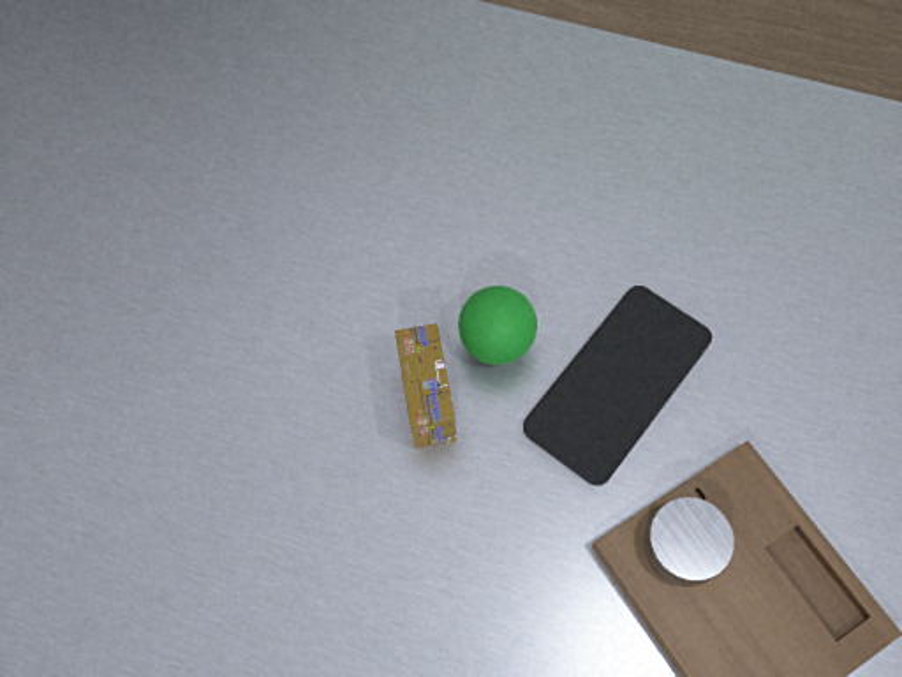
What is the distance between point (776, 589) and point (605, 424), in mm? 153 mm
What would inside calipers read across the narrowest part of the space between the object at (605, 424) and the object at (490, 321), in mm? 30 mm
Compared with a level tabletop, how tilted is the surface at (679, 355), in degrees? 0 degrees
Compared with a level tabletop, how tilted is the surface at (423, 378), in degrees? 0 degrees
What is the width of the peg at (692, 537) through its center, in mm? 52 mm
